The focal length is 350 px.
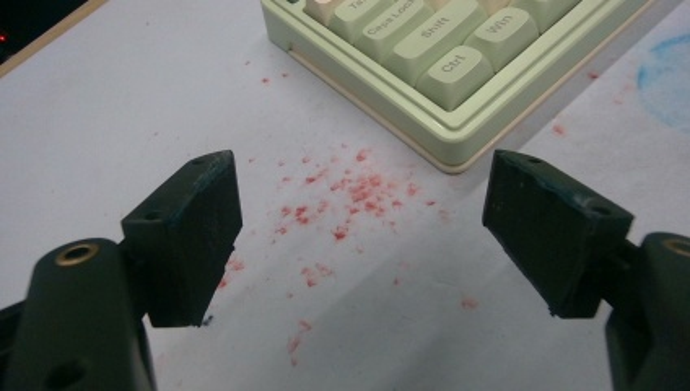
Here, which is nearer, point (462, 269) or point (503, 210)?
point (503, 210)

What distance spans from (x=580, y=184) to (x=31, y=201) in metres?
0.273

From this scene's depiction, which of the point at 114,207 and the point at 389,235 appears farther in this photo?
the point at 114,207

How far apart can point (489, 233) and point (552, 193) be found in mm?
46

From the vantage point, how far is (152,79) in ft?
0.758

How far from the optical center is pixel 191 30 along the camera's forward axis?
24.5 cm

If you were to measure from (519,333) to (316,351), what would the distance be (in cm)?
6.6

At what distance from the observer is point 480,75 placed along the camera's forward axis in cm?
12.4

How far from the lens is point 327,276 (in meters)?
0.132

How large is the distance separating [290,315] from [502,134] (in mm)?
105

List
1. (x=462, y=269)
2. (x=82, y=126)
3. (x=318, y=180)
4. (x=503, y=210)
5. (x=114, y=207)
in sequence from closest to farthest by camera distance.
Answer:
1. (x=503, y=210)
2. (x=462, y=269)
3. (x=318, y=180)
4. (x=114, y=207)
5. (x=82, y=126)

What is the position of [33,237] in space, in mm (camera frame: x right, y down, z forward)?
(-172, 22, 191)

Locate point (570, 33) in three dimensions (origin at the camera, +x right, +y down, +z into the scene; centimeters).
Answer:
(8.1, -6.0, 12.6)

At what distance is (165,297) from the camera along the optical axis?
0.074 meters

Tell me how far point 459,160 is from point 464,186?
10 millimetres

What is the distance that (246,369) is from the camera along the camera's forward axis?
124mm

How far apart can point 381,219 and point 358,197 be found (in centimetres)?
1.4

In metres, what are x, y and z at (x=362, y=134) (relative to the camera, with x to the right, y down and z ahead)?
(0.007, -0.028, 0.158)

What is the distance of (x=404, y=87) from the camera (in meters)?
0.133

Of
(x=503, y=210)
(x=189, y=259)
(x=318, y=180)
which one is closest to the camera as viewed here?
(x=189, y=259)

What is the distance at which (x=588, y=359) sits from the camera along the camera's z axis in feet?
0.322

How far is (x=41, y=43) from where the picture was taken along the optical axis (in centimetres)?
36.1
